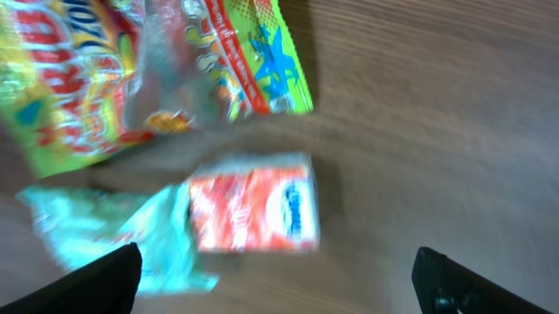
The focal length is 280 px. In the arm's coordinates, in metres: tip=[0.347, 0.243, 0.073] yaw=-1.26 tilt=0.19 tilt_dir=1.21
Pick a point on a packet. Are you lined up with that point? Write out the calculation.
Packet: pixel (253, 192)
Going straight down, the gripper lands at: (293, 189)
Error right in the picture ≈ -0.021 m
Error up in the picture ≈ -0.003 m
Picture right, in the arm's axes = (cos(yaw), sin(yaw)) = (cos(-1.26), sin(-1.26)) = (0.306, -0.952)
Picture up, in the arm's axes = (-sin(yaw), cos(yaw)) = (0.952, 0.306)
Move = error right × picture right + error up × picture up = -0.021 × (0.306, -0.952) + (-0.003) × (0.952, 0.306) = (-0.009, 0.019) m
Target = tip + move = (0.347, 0.243) + (-0.009, 0.019) = (0.338, 0.262) m
Length of the move = √((-0.009)² + 0.019²) = 0.021 m
Lined up (within 0.02 m)? 0.021 ≥ 0.02, so no
